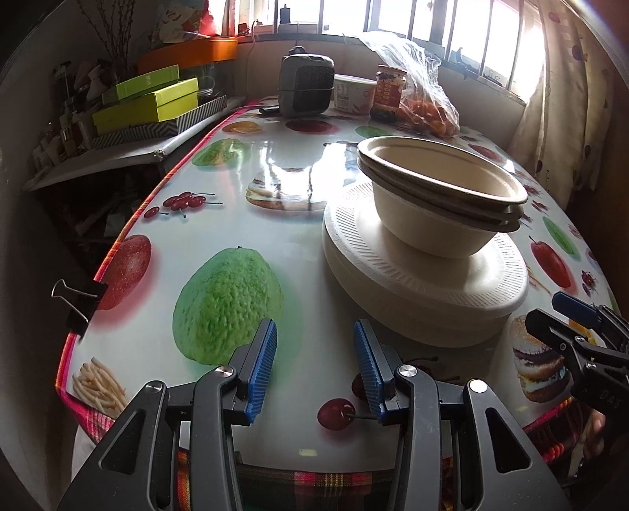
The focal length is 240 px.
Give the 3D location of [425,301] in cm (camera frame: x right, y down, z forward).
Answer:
(5.8, 1.9, 11.4)

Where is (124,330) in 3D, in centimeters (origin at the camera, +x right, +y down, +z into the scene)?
(-13.1, 4.6, 12.5)

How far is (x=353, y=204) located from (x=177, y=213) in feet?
0.54

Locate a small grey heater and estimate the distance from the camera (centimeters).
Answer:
(307, 84), 35.8 centimeters

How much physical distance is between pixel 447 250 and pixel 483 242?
2.5 cm

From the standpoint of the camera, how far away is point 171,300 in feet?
0.47

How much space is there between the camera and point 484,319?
0.10 m

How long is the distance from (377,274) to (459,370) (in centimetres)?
8.5

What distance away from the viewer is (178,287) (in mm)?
153

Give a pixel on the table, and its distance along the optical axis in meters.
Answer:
[274,165], 0.269 meters

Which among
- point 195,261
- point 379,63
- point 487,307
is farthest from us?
point 379,63

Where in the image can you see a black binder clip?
(79,302)

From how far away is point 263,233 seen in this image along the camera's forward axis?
19.1 centimetres

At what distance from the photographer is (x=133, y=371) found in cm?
10.8

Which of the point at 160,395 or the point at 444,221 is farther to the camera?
the point at 444,221

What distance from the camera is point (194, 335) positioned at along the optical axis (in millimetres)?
131

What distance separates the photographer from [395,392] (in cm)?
6.8

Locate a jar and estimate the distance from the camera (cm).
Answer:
(387, 94), 40.3 cm

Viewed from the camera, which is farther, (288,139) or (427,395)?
(288,139)

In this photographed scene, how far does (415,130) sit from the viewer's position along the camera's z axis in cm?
45.2

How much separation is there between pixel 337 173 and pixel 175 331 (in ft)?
0.75
